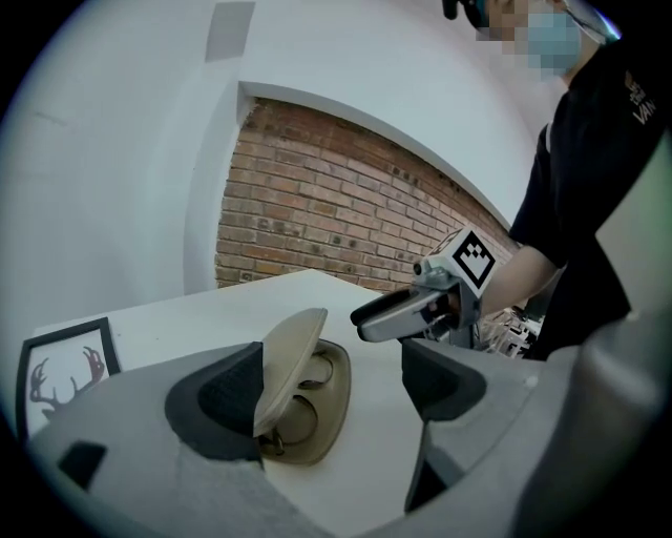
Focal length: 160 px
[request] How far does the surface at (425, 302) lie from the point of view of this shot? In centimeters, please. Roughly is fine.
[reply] 15
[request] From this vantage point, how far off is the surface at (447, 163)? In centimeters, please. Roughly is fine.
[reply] 61
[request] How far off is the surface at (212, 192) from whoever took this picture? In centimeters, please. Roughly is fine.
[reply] 46
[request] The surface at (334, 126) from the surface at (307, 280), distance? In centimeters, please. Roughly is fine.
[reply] 67
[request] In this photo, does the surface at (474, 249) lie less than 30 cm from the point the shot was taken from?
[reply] Yep.
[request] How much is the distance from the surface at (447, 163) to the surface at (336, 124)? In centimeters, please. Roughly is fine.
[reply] 57
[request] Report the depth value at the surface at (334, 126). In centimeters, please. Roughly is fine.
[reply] 57
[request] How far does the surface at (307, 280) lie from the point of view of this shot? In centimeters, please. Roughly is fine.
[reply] 55
